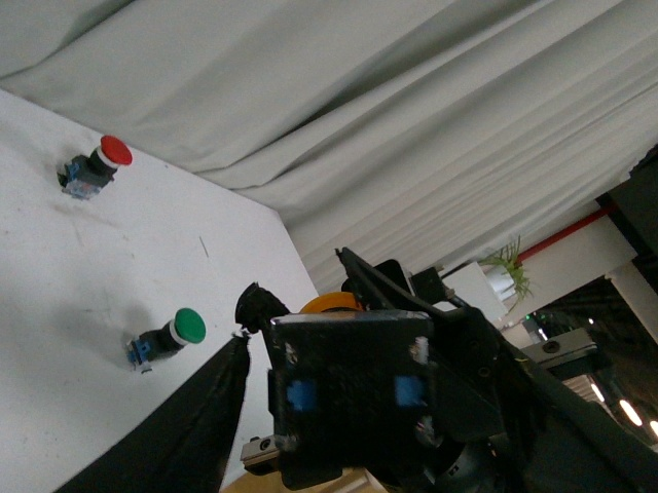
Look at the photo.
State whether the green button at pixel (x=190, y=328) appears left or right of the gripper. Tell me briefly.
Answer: Left, as far as I can tell.
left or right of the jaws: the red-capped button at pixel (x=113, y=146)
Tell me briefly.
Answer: Left, that's it.
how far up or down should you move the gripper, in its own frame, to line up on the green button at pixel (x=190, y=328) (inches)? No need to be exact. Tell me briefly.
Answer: Move the gripper 8 inches down.
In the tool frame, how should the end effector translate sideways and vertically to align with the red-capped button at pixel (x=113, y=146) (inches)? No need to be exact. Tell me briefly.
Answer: Move the gripper 10 inches left and 2 inches down.
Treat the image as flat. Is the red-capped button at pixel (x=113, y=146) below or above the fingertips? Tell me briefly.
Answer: In the image, the red-capped button at pixel (x=113, y=146) is above the fingertips.
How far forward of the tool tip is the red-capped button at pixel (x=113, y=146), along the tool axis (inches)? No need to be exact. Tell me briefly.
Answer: Roughly 14 inches.
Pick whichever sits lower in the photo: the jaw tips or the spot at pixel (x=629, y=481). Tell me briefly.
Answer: The spot at pixel (x=629, y=481) is lower in the photo.
